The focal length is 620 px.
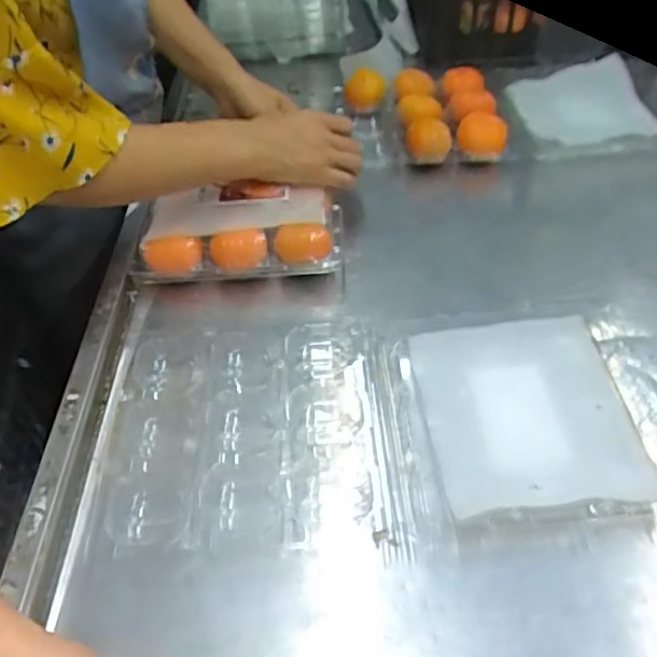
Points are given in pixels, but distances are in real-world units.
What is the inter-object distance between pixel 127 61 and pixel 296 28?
395 millimetres

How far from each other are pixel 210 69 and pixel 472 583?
1.988ft

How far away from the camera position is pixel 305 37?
99.1 cm

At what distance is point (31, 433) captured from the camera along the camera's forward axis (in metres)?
0.712

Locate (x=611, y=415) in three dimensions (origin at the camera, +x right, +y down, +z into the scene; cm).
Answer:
(21.8, 6.7, 47.8)

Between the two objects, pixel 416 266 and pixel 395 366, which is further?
pixel 416 266

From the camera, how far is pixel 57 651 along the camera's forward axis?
0.274m

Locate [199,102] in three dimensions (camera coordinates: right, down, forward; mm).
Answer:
(-166, -292, 801)

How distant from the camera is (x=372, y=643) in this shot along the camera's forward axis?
386 mm

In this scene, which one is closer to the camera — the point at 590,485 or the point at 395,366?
the point at 590,485

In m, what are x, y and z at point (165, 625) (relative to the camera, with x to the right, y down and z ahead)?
(-0.106, 0.192, 0.401)

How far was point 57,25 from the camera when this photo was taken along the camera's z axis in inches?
20.58

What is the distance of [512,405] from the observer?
490 mm

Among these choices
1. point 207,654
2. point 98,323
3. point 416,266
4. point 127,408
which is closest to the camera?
point 207,654

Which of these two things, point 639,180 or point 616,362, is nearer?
point 616,362

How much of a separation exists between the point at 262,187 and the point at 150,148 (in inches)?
4.88

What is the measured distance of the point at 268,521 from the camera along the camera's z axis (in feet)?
1.475

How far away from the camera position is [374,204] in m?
0.684

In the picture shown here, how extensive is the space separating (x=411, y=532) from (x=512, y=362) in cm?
17.7

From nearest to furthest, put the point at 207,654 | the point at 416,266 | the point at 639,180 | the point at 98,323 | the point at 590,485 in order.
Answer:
the point at 207,654
the point at 590,485
the point at 98,323
the point at 416,266
the point at 639,180

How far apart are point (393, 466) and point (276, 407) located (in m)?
0.105

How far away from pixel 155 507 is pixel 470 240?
17.05 inches

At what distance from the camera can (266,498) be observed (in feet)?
1.498
